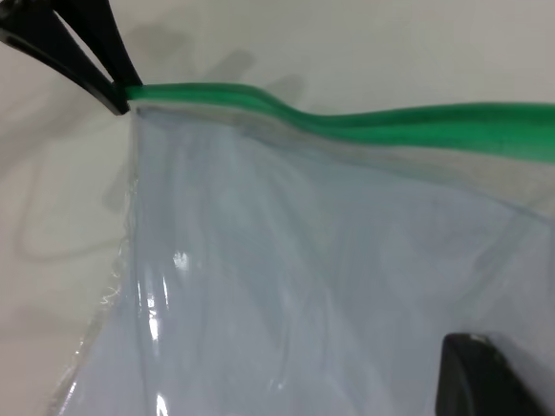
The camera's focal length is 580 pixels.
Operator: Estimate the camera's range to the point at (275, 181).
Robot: about 313 millimeters
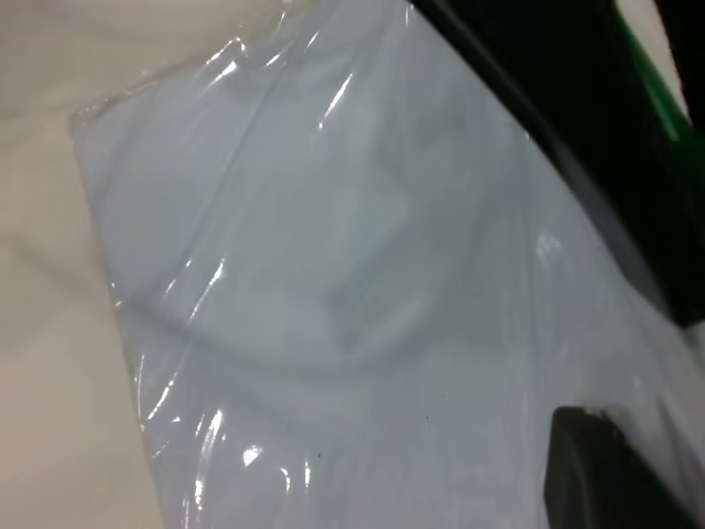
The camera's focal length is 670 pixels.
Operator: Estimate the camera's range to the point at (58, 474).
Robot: about 261 millimeters
